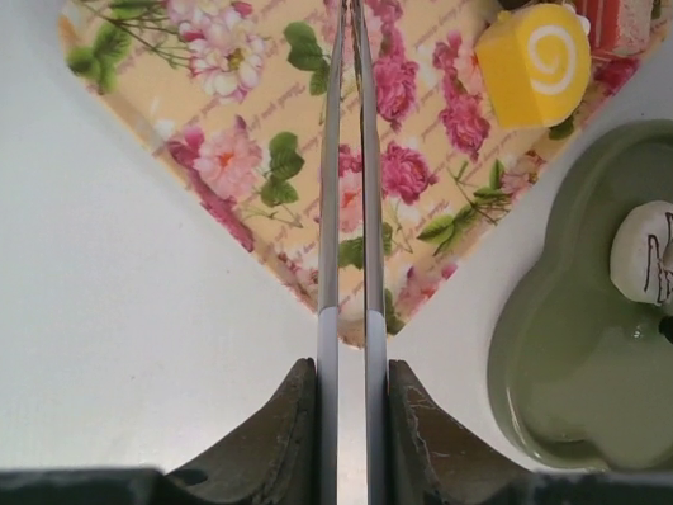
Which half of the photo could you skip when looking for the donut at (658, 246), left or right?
left
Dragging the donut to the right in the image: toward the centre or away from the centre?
away from the centre
